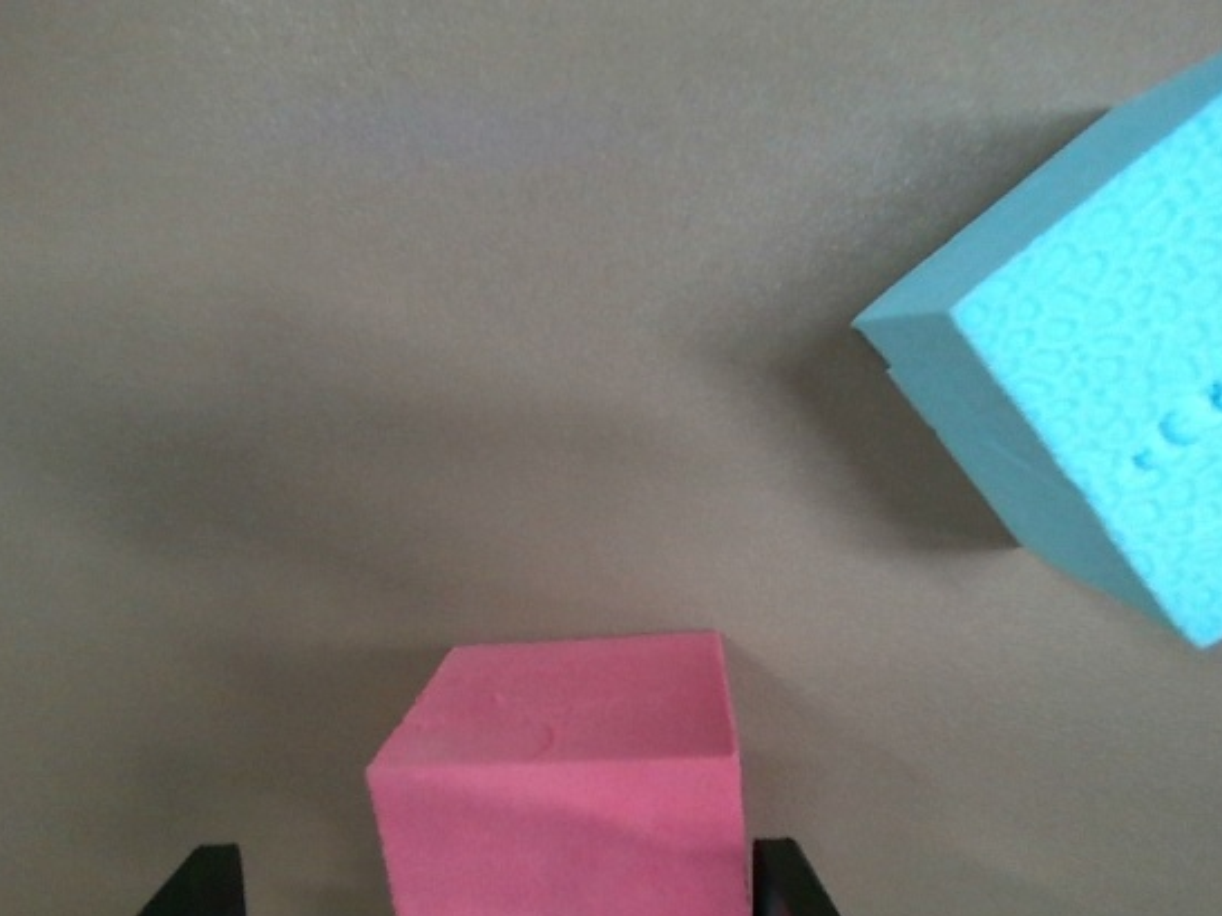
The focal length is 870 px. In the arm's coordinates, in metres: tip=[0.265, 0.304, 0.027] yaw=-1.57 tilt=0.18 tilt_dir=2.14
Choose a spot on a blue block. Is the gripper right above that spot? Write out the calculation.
Blue block: at (1111, 427)
Spot straight below the gripper: (500, 854)
Offset right in the picture ≈ 0.087 m
Offset up in the picture ≈ 0.083 m
Picture right, in the arm's axes = (cos(yaw), sin(yaw)) = (cos(-1.57), sin(-1.57)) = (0.001, -1.000)
Picture up, in the arm's axes = (-sin(yaw), cos(yaw)) = (1.000, 0.001)
Move = offset right × picture right + offset up × picture up = 0.087 × (0.001, -1.000) + 0.083 × (1.000, 0.001) = (0.083, -0.087) m
Goal = tip + move = (0.265, 0.304) + (0.083, -0.087) = (0.348, 0.217) m
Length of the move = √(0.083² + (-0.087)²) = 0.120 m
Lined up (within 0.02 m)? 0.120 ≥ 0.02, so no
